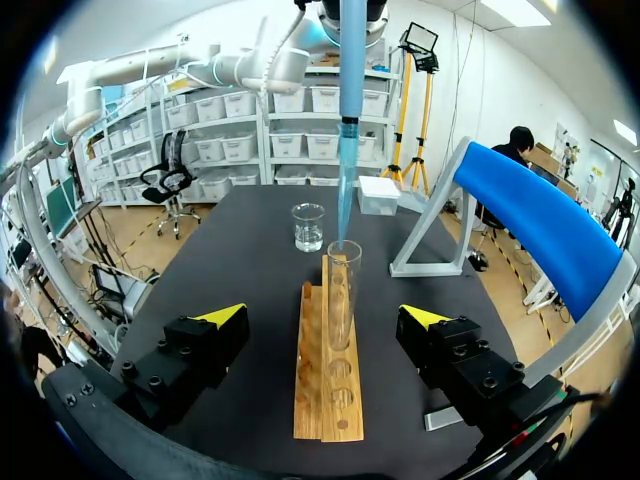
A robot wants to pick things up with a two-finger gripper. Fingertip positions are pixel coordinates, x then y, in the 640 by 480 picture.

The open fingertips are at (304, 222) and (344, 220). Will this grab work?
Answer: No

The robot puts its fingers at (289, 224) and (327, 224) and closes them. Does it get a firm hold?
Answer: Yes

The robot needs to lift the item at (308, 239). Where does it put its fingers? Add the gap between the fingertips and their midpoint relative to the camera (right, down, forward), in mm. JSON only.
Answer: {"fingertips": [[288, 224], [328, 223]], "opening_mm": 82, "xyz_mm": [-32, -18, 427]}

